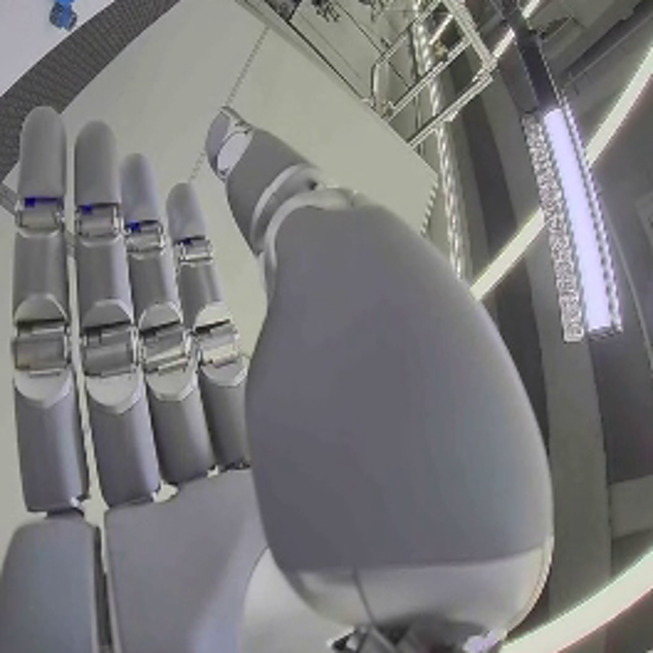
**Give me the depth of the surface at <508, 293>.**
2258 mm

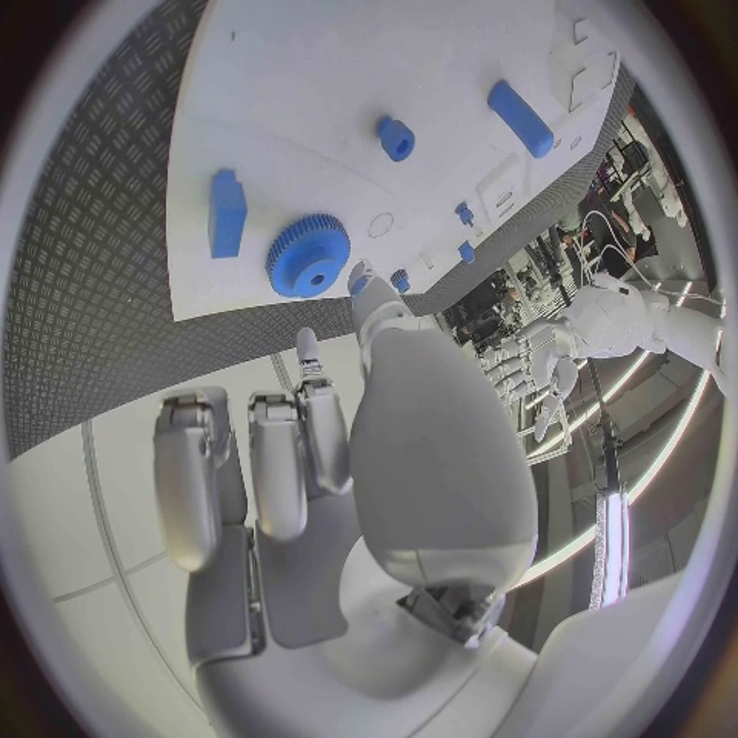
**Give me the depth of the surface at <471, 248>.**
268 mm

